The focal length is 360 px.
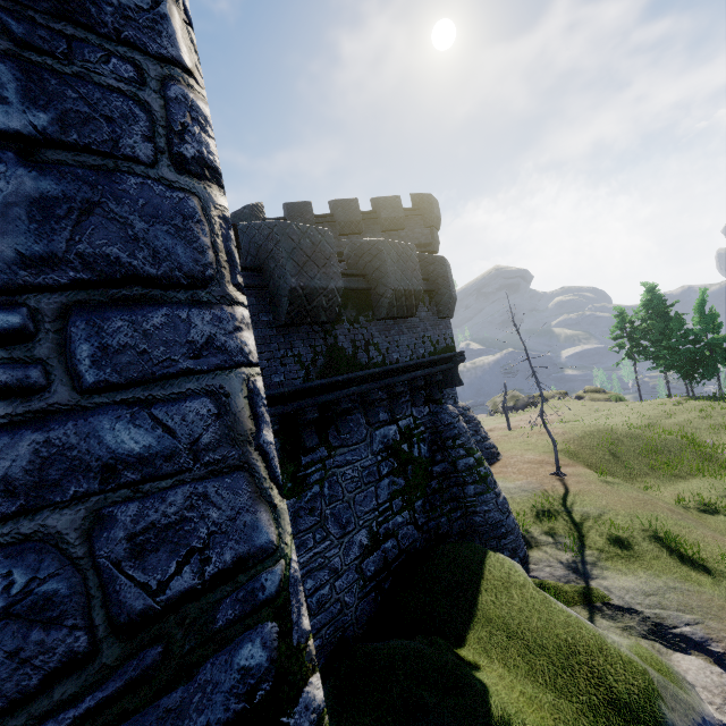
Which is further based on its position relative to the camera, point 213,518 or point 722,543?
point 722,543

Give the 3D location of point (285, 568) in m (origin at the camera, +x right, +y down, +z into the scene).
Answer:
(-0.33, 0.86, 1.52)

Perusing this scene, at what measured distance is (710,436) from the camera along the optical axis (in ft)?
78.1

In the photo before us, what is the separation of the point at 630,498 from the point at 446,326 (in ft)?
33.3

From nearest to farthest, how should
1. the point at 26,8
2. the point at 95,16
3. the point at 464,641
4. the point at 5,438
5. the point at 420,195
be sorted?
1. the point at 5,438
2. the point at 26,8
3. the point at 95,16
4. the point at 464,641
5. the point at 420,195

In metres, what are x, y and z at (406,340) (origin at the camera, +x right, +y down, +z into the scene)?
(1.21, -0.61, 10.09)

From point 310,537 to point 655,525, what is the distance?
451 inches

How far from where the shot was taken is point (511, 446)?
73.9ft

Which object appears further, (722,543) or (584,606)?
(722,543)

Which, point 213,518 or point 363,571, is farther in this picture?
point 363,571

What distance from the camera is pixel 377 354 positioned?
9.14m

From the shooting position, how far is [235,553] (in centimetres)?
136

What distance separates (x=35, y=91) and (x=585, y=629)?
9927 millimetres

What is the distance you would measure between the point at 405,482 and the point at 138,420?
9507mm

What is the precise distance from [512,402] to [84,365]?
7013 cm

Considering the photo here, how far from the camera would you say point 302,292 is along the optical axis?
6875 millimetres

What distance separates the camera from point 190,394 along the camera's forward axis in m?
1.33

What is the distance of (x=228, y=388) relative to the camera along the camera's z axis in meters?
1.43

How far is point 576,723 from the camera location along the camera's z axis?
5.75 m

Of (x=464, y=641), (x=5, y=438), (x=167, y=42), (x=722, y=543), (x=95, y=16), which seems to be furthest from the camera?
(x=722, y=543)

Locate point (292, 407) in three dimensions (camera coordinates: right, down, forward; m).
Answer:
(-1.41, 0.89, 7.22)

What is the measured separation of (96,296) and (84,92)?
2.32 feet

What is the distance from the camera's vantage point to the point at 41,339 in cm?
106
